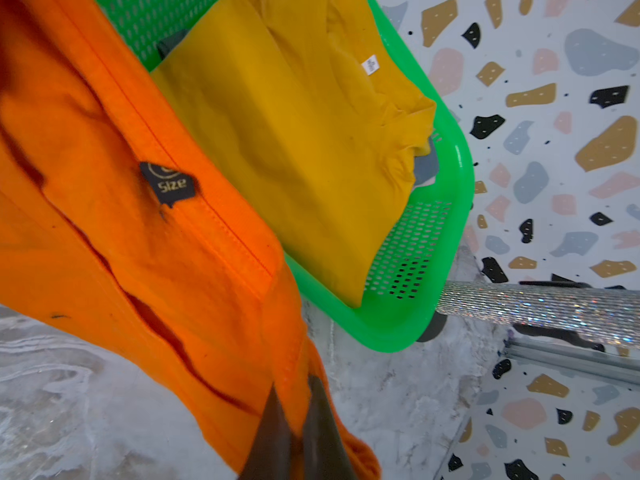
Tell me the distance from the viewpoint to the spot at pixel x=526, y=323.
10.0 inches.
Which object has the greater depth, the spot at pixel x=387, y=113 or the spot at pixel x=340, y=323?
The spot at pixel x=387, y=113.
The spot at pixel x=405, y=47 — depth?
11.6 inches.
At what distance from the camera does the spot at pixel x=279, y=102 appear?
9.0 inches.
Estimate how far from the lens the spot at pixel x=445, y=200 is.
13.6 inches.
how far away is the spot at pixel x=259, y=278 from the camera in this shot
4.3 inches.
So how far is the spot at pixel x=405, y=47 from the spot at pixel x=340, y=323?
10.8 inches.
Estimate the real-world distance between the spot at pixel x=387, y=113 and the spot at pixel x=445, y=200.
4.9 inches.
